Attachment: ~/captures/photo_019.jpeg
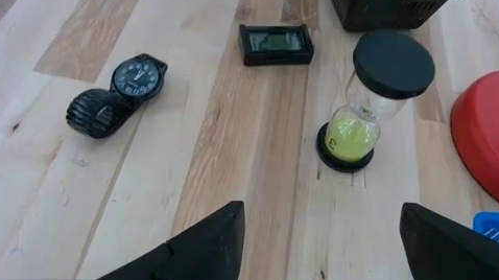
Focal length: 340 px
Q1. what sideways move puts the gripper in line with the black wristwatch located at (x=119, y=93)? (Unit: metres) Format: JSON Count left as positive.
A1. {"left_m": 0.136}

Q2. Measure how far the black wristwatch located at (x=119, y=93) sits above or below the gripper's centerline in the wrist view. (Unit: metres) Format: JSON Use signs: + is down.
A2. {"down_m": -0.013}

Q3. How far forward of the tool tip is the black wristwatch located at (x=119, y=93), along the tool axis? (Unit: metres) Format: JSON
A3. {"result_m": 0.151}

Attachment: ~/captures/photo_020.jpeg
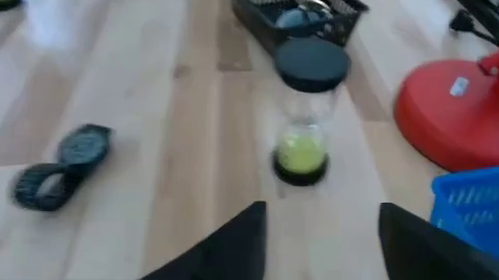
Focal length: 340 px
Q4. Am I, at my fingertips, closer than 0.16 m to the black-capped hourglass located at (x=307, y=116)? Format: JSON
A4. {"result": true}

